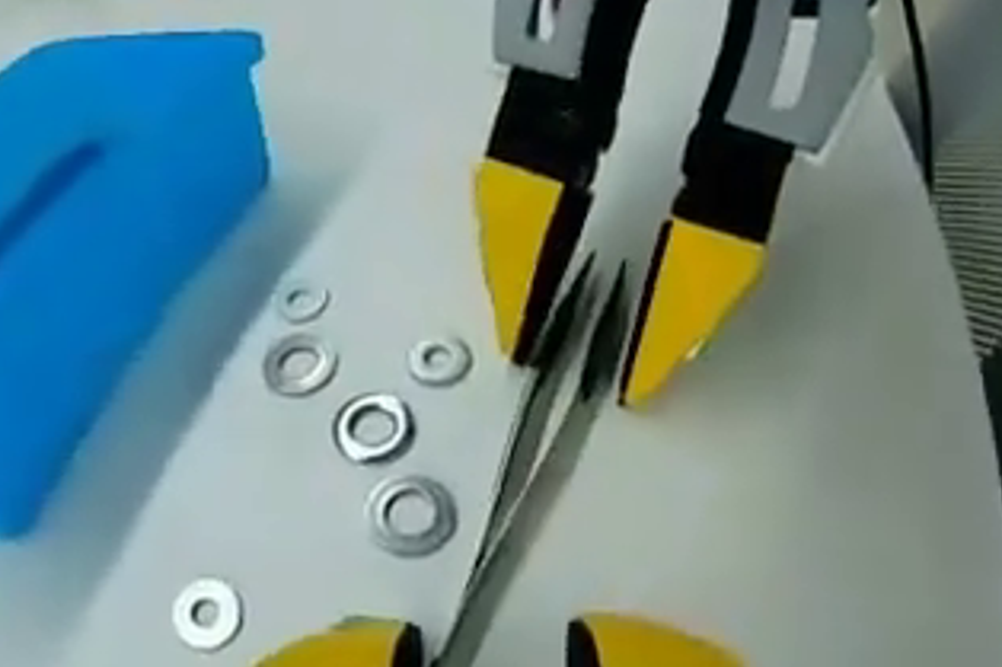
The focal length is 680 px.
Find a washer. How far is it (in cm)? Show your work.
Position in the image: (416, 521)
Endpoints: (368, 517), (457, 517)
Size in pixels = 457 - 368 = 89 px
Real size ≈ 1.9 cm
Distance = focal length × real size / size in pixels = 680 × 1.9 / 89 = 14.5 cm
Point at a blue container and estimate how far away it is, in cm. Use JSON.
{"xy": [33, 186], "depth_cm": 22.3}
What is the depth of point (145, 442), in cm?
15.4
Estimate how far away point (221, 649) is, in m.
0.119
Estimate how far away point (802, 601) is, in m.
0.123
